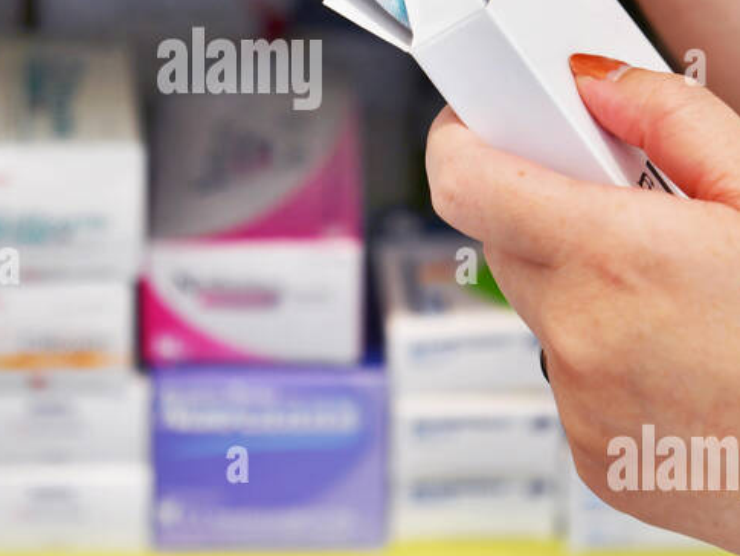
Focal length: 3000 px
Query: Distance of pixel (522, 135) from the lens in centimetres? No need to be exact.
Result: ~66 cm
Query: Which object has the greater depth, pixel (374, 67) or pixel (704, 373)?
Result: pixel (374, 67)
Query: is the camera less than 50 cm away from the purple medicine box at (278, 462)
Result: no
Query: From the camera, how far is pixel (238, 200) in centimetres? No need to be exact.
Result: ~104 cm
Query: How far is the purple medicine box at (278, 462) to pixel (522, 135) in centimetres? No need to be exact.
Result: ~39 cm
